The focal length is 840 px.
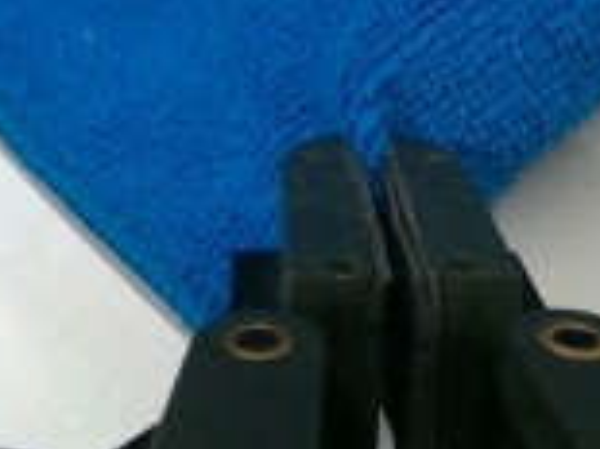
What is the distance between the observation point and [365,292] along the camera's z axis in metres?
0.073

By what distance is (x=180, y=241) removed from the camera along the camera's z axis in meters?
0.109

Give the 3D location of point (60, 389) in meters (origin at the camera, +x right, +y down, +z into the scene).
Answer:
(-0.037, 0.025, 0.131)

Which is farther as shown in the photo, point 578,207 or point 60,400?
point 60,400

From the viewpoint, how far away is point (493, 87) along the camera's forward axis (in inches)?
3.87

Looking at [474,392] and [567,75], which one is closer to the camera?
[474,392]

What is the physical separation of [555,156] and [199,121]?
1.93 inches

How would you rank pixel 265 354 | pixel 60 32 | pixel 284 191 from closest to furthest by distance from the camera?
pixel 265 354, pixel 284 191, pixel 60 32

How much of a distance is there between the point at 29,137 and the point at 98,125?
1.4 cm

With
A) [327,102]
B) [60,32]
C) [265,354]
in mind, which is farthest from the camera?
[60,32]

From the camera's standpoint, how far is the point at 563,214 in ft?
0.326

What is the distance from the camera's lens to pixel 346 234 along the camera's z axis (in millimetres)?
79

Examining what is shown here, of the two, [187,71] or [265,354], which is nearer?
[265,354]

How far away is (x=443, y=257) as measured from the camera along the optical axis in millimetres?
74

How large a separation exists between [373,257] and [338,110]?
36 millimetres

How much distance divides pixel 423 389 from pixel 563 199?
0.119 ft

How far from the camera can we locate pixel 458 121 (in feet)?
0.324

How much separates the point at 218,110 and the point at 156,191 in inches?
0.59

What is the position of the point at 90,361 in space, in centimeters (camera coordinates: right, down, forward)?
(-3.2, 2.1, 13.1)

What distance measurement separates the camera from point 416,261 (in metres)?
0.077

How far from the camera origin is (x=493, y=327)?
0.074 metres

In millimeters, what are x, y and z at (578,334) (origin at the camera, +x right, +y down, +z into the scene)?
(23, 9, 70)
